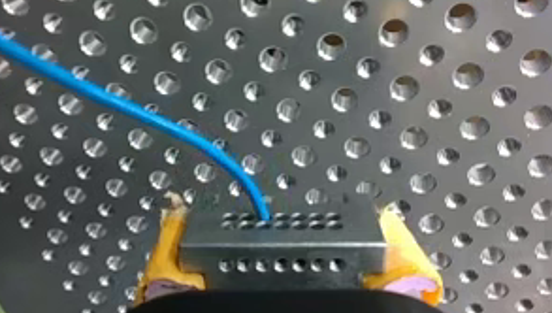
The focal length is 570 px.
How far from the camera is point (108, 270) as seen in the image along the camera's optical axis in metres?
0.263

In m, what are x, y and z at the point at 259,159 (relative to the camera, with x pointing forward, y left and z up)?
(0.218, 0.007, -0.001)

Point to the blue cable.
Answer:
(59, 72)

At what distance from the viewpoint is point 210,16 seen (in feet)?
0.613

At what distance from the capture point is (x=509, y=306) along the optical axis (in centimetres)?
24.0

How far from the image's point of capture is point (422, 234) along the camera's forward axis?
0.737ft

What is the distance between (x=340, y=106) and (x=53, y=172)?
0.121 m

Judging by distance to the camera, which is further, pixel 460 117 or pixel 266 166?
pixel 266 166

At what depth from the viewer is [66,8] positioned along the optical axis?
0.624 ft

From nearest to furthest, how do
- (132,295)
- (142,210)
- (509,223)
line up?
1. (509,223)
2. (142,210)
3. (132,295)

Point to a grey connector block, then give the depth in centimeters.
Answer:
(285, 253), 11.3 centimeters

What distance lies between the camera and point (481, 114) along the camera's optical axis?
192 mm

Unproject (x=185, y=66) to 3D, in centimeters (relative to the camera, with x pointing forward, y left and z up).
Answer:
(19.7, 3.1, 3.1)

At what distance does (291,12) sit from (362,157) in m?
0.060

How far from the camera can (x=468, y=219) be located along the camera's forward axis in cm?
21.7

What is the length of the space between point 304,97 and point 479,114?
0.059 meters

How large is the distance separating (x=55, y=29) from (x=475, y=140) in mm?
151

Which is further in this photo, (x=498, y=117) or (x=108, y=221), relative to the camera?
(x=108, y=221)

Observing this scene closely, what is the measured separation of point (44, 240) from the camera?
25.7 centimetres
